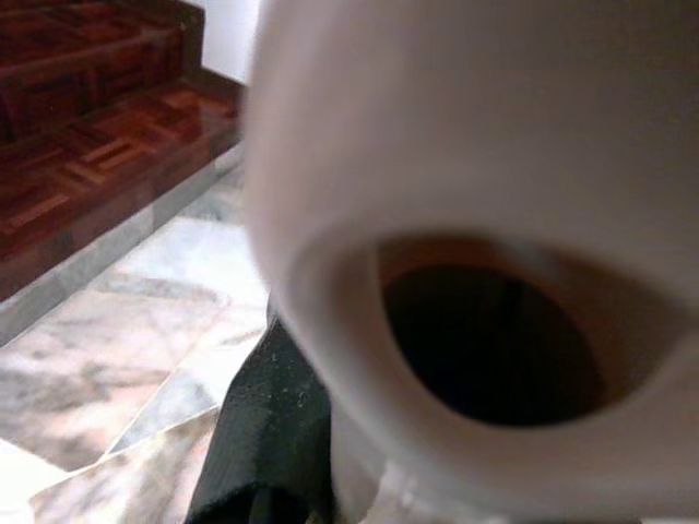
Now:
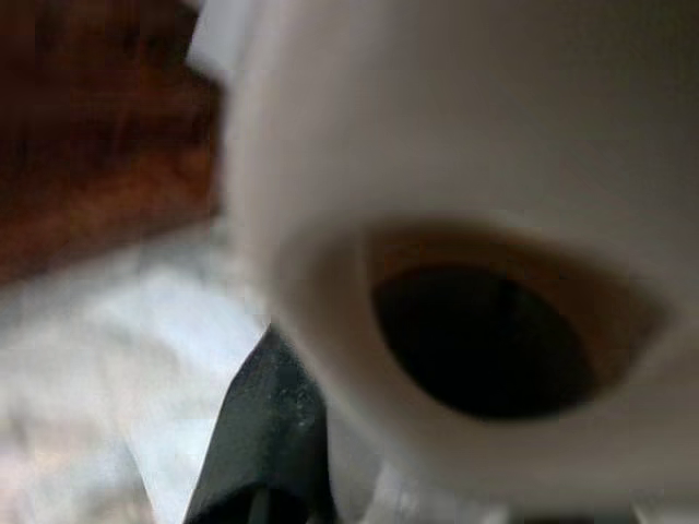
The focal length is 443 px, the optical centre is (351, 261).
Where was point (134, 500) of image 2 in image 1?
hidden
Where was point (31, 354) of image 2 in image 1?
[91, 322]
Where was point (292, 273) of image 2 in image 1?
moved
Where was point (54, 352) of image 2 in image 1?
[110, 315]
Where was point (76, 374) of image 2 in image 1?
[137, 331]
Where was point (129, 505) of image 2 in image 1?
hidden
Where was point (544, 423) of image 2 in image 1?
on the gripper
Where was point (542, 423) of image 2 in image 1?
on the gripper
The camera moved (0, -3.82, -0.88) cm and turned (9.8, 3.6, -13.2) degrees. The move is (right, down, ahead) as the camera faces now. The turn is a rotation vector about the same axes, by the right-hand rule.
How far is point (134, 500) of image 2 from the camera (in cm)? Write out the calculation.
Match in image 1: hidden, so can't triangulate
Depth by eye ≈ 75.9 cm
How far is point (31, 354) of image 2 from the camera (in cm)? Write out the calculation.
Match in image 1: (91, 322)
Lens distortion: small
With the camera's turn undone = (91, 322) rotated by (-9.8, -3.6, 13.2) degrees = (28, 335)
Disparity in y = 335 - 354 = -19 px
Pixels from centre = 335 - 261 = 74 px
Depth = (focal length · move down - pixels from centre · move ahead) / disparity = (443 · (-3.82) - 74 · (-0.88)) / (-19) = (-1692.26 - (-65.12)) / (-19) = -1627.14 / (-19) = 85.6 cm
